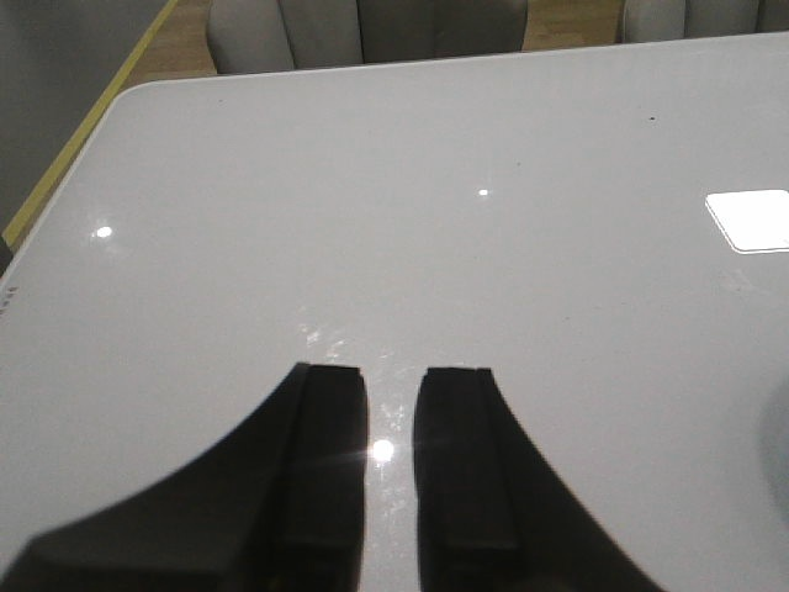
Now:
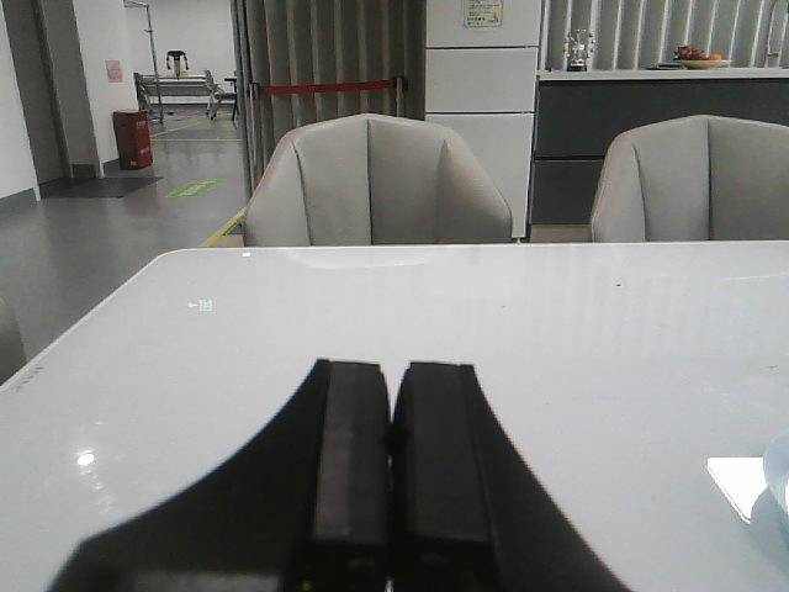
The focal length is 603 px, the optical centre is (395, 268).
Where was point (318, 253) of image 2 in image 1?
[303, 81]
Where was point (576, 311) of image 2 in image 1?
[600, 166]
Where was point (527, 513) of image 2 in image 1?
on the gripper
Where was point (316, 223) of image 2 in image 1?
[293, 22]
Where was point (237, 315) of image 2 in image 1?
[216, 192]
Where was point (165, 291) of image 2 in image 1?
[132, 157]
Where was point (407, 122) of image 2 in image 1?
out of view
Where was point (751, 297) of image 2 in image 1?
out of view
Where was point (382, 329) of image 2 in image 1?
[381, 208]
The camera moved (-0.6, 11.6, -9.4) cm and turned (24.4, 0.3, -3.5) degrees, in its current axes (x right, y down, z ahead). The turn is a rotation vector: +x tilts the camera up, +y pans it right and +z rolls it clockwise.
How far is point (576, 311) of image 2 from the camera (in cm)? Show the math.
Same point in image 1: (600, 166)
Lens distortion: small
With the camera's turn undone = (600, 166) rotated by (-24.4, -0.3, 3.5) degrees = (599, 440)
Shift in y = 440 - 311 = 129 px
Pixels from centre = 440 - 268 = 172 px
Depth = (focal length * move down - pixels from centre * move ahead) / shift = (603 * 11.6 - 172 * (-9.4)) / 129 = (6994.8 - (-1616.8)) / 129 = 8611.6 / 129 = 66.8 cm
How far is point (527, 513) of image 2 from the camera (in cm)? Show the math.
Same point in image 1: it moves with the camera, so can't triangulate
Depth by eye ≈ 7.5 cm
